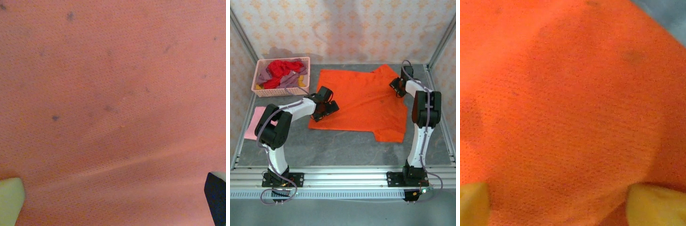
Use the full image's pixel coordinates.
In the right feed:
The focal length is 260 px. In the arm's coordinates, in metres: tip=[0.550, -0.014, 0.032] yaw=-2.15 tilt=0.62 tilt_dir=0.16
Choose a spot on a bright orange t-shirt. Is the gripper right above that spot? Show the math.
Bright orange t-shirt: pixel (542, 104)
Spot straight below the gripper: (559, 193)
Offset right in the image ≈ -0.003 m
Offset up in the image ≈ 0.032 m
Image right, in the arm's axes = (cos(yaw), sin(yaw)) = (cos(-2.15), sin(-2.15)) = (-0.547, -0.837)
Image up, in the arm's axes = (-sin(yaw), cos(yaw)) = (0.837, -0.547)
Move = offset right · image right + offset up · image up = -0.003 · (-0.547, -0.837) + 0.032 · (0.837, -0.547) = (0.028, -0.015) m
Goal = tip + move = (0.550, -0.014) + (0.028, -0.015) = (0.578, -0.029) m
Distance to move = √(0.028² + (-0.015)²) = 0.032 m
Lined up (within 0.02 m)? 0.032 ≥ 0.02, so no
